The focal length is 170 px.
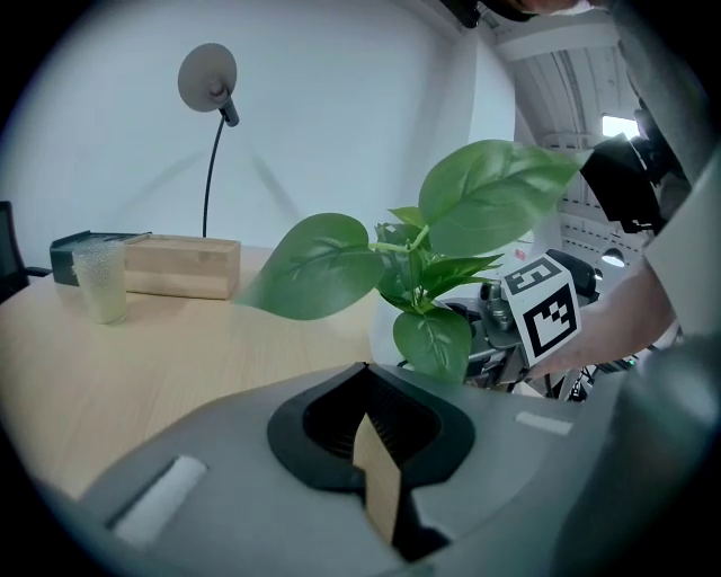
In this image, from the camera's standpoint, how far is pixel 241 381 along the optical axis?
0.13 m

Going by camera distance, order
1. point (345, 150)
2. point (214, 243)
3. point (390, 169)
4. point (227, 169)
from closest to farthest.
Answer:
point (214, 243) < point (227, 169) < point (345, 150) < point (390, 169)

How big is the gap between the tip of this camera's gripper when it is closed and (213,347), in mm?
185

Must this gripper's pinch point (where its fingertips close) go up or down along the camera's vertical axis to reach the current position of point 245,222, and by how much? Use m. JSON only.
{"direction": "up", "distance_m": 0.307}

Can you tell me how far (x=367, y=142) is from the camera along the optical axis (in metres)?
0.65

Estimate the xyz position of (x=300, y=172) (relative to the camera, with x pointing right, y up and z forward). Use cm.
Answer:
(-25.6, 46.3, 60.1)

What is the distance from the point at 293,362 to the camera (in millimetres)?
176

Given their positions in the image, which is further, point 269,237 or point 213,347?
point 269,237

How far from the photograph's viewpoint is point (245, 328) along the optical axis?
199mm

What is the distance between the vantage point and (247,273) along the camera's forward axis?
0.37m

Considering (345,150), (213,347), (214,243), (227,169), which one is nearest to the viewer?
(213,347)

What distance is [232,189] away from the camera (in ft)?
1.68

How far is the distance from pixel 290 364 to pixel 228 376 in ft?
0.22

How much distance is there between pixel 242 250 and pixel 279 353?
534 mm

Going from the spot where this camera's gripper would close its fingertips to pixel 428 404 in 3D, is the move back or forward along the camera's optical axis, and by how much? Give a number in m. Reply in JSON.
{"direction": "back", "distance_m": 0.051}

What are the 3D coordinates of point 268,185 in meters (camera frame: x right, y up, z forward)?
(-0.373, 0.399, 0.569)

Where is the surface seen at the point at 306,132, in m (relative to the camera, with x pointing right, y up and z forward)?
(-0.228, 0.630, 0.539)

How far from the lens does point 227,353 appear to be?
6.05 inches

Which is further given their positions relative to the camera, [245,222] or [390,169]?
[390,169]

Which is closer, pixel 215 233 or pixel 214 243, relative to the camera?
pixel 214 243

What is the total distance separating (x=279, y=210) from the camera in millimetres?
625

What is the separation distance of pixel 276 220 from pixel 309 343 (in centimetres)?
61.5

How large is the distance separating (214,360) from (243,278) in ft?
0.81

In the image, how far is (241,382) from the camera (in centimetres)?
13.0

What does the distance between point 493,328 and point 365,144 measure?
87.1 centimetres

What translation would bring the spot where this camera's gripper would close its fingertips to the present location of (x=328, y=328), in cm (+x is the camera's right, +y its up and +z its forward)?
(-6.0, -1.3, 14.3)

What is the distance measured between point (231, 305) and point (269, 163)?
61.5cm
